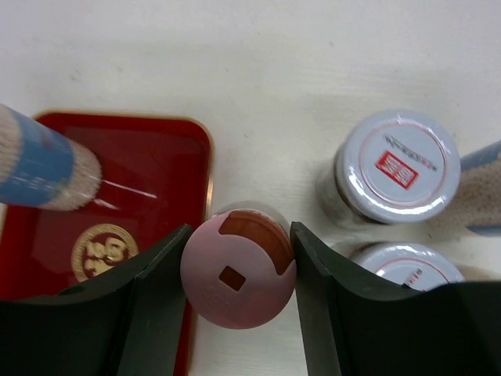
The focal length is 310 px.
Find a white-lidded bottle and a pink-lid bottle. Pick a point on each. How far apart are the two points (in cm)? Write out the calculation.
White-lidded bottle: at (394, 172), depth ~ 15.8 cm
Pink-lid bottle: at (237, 262), depth ~ 11.1 cm
Difference across the image ~ 8.6 cm
Depth difference = 15.8 - 11.1 = 4.7 cm
Distance = sqrt(difference across the image**2 + depth difference**2) = sqrt(8.6**2 + 4.7**2) = 9.8 cm
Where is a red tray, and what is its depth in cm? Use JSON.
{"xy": [155, 189], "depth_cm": 26.1}
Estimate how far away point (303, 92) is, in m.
0.270
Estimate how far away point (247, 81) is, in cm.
27.4
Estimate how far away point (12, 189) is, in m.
0.181
